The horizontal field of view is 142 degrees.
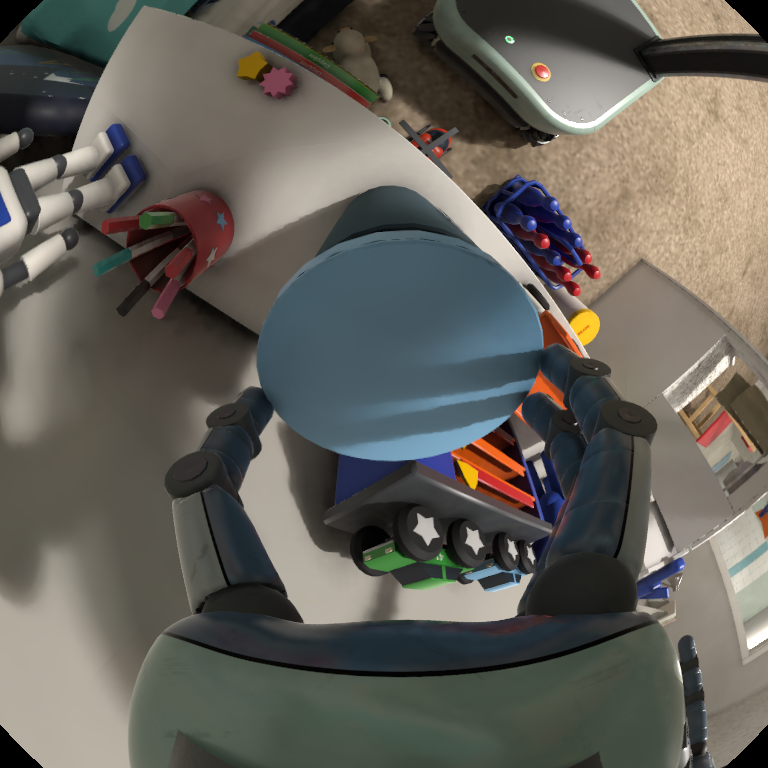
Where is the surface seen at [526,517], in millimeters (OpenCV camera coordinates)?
(159, 149, 298)

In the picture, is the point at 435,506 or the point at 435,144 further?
the point at 435,144

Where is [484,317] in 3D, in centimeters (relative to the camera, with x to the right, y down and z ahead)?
(3.5, -2.3, 10.1)

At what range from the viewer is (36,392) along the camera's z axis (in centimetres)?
14.5

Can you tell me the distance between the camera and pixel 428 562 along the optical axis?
0.22m

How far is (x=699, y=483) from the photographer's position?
44.3 cm

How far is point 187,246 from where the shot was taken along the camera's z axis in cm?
21.6

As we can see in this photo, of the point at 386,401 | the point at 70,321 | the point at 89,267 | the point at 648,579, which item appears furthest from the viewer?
the point at 648,579

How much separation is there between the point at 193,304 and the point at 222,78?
0.927 ft

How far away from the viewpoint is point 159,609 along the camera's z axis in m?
0.14

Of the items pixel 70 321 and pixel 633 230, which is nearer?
pixel 70 321

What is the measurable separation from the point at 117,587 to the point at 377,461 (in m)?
0.25

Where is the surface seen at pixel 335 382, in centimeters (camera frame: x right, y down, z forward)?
(-1.9, -0.1, 12.1)

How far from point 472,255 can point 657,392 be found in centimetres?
95.3

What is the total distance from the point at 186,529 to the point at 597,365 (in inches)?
5.20

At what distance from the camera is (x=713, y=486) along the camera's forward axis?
1.331 ft

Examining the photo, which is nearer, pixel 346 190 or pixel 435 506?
pixel 435 506

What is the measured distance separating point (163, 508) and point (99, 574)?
0.08m

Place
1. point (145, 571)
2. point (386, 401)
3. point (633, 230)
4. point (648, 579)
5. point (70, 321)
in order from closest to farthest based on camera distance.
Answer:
point (386, 401)
point (145, 571)
point (70, 321)
point (648, 579)
point (633, 230)

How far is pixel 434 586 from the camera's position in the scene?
23.5 cm

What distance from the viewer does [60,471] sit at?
139 millimetres

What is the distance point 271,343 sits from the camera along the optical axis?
0.11 meters
